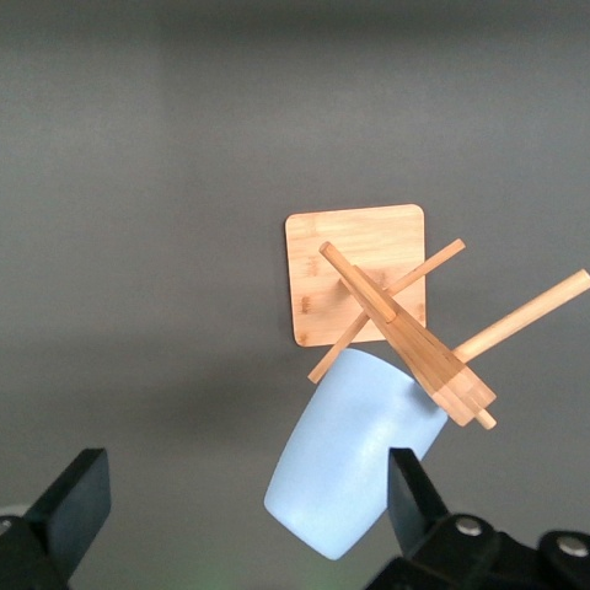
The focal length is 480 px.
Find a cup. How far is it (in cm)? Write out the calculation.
Position in the image: (369, 408)
Edge pixels: (291, 531), (403, 374)
Apparent size = √((403 − 291)² + (531 − 374)²) = 193 px
Real size ≈ 10.7 cm
Depth = focal length × real size / apparent size = 480 × 10.7 / 193 = 26.6 cm
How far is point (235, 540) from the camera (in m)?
0.658
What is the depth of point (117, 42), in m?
0.521
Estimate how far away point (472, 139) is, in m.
0.548
